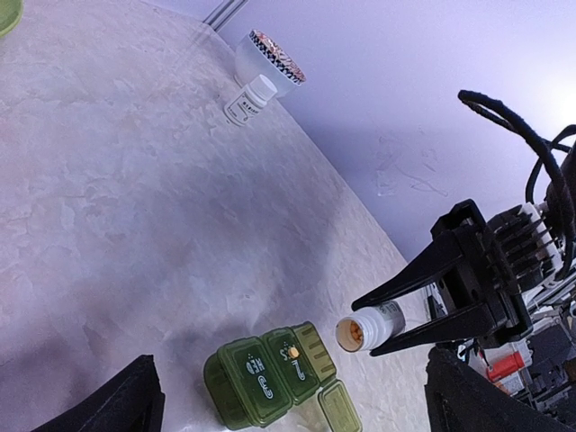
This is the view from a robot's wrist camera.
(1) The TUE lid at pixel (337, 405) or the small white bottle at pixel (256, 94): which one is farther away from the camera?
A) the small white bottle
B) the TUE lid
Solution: A) the small white bottle
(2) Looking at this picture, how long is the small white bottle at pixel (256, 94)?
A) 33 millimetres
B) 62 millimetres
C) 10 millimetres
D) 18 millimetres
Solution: B) 62 millimetres
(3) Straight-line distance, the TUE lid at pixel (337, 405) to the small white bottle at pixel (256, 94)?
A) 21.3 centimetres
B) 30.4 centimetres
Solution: B) 30.4 centimetres
